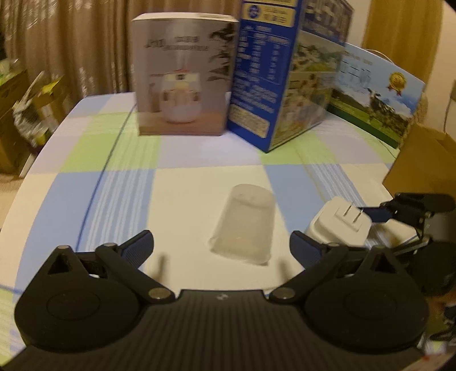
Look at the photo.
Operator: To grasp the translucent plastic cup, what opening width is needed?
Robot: The translucent plastic cup: about 5.7 cm.
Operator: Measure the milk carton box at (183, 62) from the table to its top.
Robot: I'd say 17.9 cm.
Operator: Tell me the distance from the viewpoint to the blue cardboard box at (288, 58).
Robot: Roughly 22.0 cm from the viewpoint.
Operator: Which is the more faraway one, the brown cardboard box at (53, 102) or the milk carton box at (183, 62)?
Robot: That's the brown cardboard box.
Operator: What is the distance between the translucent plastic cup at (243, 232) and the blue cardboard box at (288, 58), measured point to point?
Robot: I'd say 21.0 cm.
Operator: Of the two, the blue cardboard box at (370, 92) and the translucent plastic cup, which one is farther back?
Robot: The more distant is the blue cardboard box.
